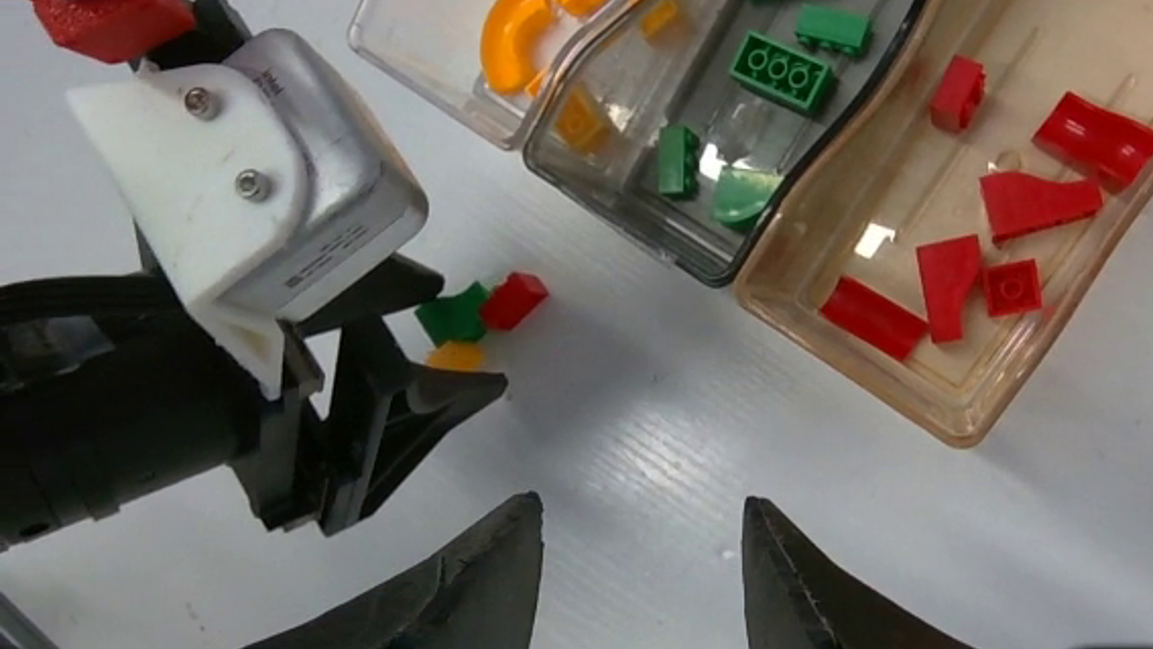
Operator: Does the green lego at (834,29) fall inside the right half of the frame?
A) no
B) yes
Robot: B
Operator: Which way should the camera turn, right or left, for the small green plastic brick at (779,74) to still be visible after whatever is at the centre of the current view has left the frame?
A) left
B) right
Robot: B
